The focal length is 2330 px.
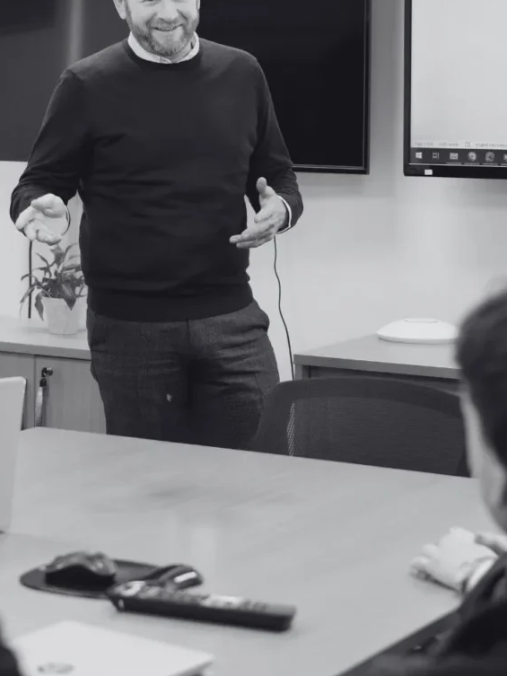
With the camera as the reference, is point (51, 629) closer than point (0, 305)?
Yes

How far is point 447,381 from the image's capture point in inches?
227

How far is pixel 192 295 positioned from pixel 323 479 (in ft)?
4.85

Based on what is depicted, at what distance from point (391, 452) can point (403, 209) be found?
2.97 metres

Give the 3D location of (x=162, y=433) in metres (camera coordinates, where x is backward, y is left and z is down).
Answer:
(-5.11, 0.20, 0.21)

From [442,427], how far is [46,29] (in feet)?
11.8

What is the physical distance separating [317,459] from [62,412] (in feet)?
9.85

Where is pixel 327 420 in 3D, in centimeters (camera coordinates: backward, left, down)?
(-422, -13, 15)

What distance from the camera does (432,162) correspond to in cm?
666

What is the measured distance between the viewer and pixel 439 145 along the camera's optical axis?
6.63 meters

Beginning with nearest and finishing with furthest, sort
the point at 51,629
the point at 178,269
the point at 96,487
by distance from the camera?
the point at 51,629, the point at 96,487, the point at 178,269

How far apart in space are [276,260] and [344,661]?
497cm

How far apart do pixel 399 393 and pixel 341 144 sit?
2.85 metres

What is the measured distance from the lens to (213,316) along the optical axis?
16.9ft

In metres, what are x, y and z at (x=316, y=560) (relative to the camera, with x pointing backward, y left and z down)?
(-2.99, -0.08, 0.29)

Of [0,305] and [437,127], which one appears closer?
[437,127]

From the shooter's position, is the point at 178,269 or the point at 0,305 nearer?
the point at 178,269

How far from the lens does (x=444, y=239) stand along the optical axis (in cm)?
693

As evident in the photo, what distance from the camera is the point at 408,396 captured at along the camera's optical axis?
161 inches

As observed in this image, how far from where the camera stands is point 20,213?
16.4 ft

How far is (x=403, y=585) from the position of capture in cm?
284

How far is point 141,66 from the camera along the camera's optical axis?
17.2 feet

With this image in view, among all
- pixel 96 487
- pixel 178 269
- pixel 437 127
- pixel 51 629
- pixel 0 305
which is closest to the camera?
pixel 51 629
